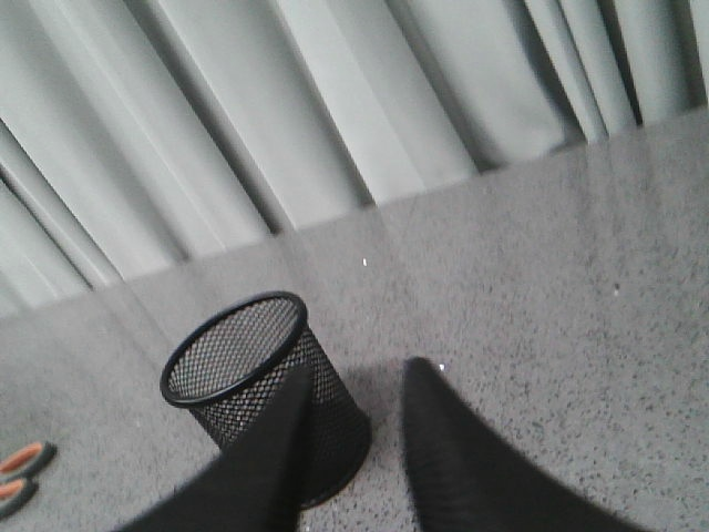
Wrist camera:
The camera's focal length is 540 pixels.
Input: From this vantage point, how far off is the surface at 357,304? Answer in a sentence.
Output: The camera sees the surface at 357,304 at a depth of 477 millimeters.
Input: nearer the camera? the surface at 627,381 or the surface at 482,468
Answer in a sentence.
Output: Between the surface at 627,381 and the surface at 482,468, the lens is nearest to the surface at 482,468.
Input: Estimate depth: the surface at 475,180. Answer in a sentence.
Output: The surface at 475,180 appears at a camera distance of 592 millimeters.
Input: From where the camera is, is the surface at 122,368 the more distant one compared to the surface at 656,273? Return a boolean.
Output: True
